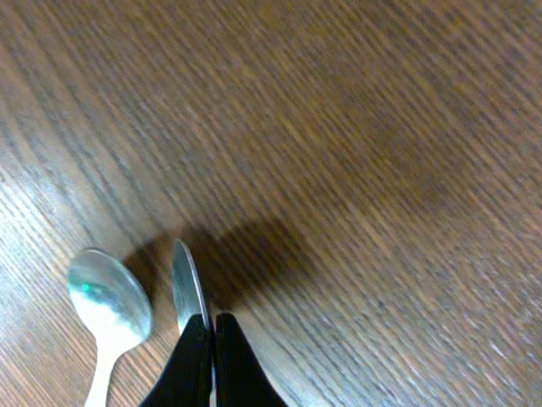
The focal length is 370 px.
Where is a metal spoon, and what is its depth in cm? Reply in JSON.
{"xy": [108, 299], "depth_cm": 10.4}
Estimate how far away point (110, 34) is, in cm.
10.5
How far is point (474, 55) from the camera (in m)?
0.084
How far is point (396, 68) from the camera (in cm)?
8.8
